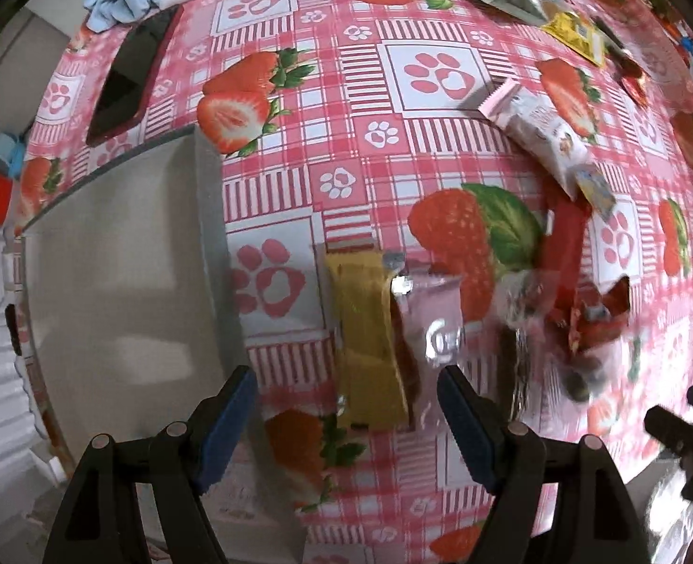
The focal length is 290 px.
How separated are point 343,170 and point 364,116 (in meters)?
0.04

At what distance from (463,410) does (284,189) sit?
0.467 ft

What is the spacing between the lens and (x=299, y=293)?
159 mm

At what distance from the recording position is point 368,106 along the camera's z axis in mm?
156

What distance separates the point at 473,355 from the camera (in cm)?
15.5

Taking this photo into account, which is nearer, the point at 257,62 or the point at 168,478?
the point at 168,478

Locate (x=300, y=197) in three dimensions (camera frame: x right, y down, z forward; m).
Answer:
(-0.026, -0.048, 0.159)

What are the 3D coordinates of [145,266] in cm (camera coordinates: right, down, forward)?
(-13.2, -1.1, 15.8)

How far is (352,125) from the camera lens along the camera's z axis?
156 mm

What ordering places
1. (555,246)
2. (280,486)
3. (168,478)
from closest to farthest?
(168,478)
(555,246)
(280,486)

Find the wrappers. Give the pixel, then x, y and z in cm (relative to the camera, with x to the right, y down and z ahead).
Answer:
(533, 312), at (10.9, 1.7, 14.3)

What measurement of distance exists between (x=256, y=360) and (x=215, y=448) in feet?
0.31

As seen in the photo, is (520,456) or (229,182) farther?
(229,182)

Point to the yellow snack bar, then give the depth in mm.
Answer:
(370, 335), 142 mm

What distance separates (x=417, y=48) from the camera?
153 mm

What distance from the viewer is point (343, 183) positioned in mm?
157

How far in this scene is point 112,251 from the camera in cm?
15.8

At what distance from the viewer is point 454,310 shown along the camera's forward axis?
0.474 feet

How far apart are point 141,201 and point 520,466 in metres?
0.23
